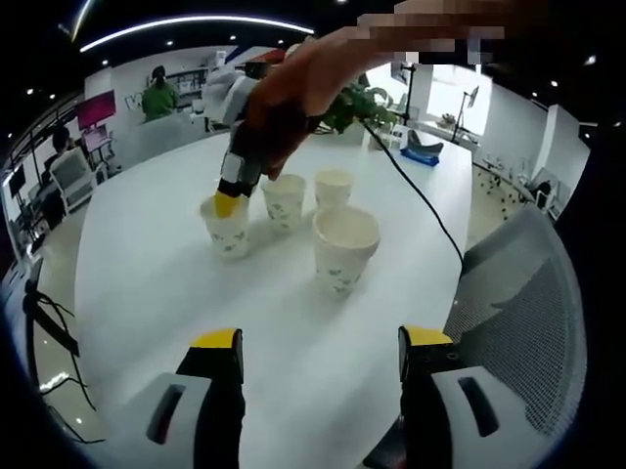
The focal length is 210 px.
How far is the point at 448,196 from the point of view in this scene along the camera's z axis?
0.529 meters

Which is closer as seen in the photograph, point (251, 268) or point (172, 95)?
point (251, 268)

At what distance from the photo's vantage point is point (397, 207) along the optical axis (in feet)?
1.465

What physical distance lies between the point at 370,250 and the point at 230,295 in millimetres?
185

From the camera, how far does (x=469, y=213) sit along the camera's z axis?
472 millimetres

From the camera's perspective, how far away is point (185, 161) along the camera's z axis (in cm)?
63.5

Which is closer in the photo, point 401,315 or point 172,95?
point 401,315

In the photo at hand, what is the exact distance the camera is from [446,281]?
286 millimetres

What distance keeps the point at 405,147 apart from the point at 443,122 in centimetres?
305.4

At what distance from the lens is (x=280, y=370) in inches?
7.17

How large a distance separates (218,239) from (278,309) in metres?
0.129

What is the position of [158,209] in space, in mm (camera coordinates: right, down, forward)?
(-387, -65, 389)

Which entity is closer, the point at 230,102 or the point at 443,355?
the point at 443,355

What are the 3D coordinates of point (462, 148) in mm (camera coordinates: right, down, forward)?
(1234, -762, 1356)

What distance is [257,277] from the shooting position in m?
0.275

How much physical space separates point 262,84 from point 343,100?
65.8 cm

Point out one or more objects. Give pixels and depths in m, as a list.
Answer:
- white bench [147, 283]: 0.237 m

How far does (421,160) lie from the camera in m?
0.743
